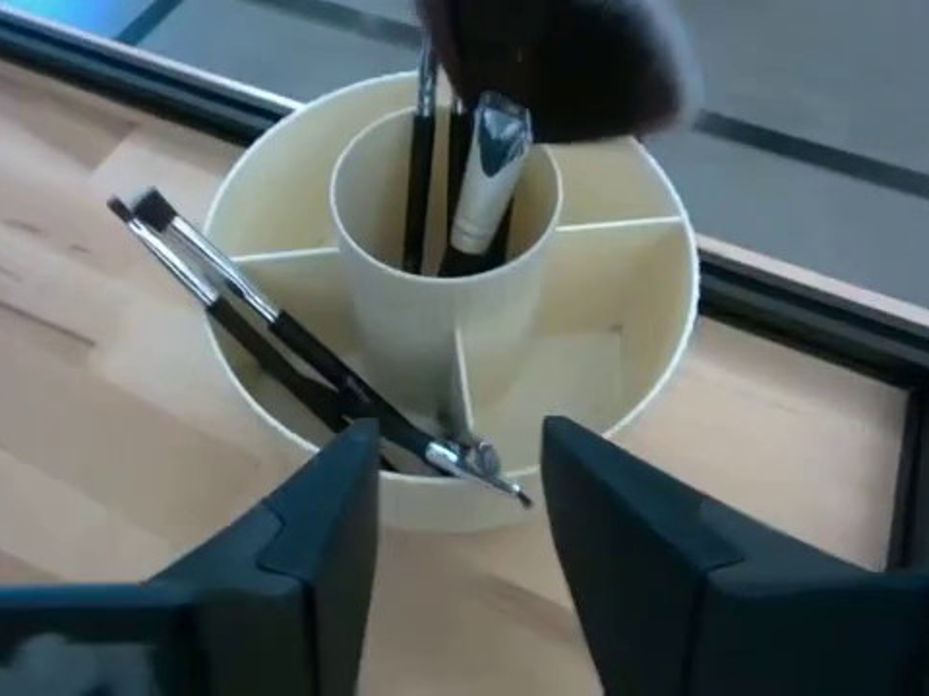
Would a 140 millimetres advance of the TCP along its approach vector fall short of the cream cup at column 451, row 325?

no

